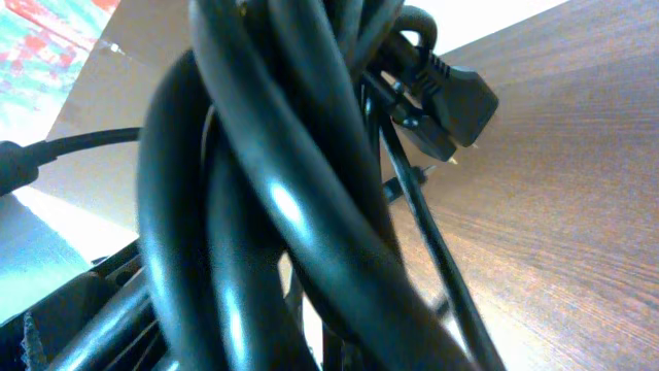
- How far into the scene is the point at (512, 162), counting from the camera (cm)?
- The camera's distance to the point at (512, 162) comes out to 48.2 centimeters.
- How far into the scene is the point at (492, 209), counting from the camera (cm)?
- The camera's distance to the point at (492, 209) comes out to 47.4 centimeters.
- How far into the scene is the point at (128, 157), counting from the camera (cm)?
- The camera's distance to the point at (128, 157) comes out to 84.3 centimeters.
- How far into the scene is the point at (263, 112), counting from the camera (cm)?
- The camera's distance to the point at (263, 112) comes out to 6.2 centimeters.
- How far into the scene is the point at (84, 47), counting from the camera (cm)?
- The camera's distance to the point at (84, 47) comes out to 203.0 centimeters.
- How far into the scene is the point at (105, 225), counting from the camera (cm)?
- The camera's distance to the point at (105, 225) comes out to 84.6 centimeters.
